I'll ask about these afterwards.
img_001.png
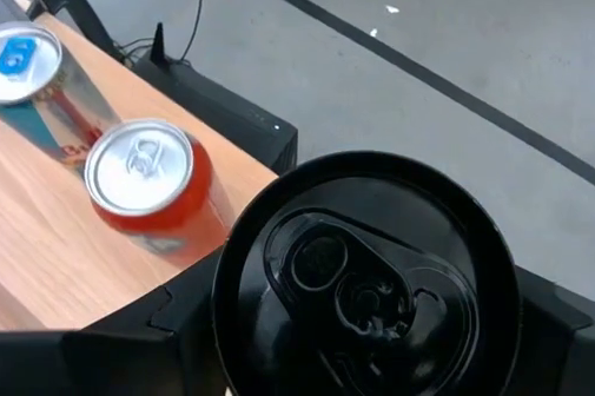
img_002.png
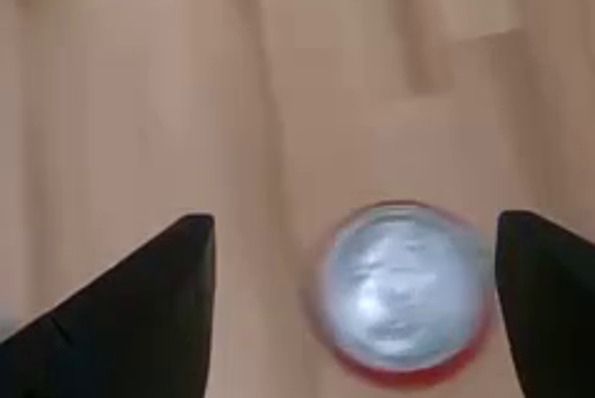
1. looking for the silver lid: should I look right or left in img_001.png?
Left
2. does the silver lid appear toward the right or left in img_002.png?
Right
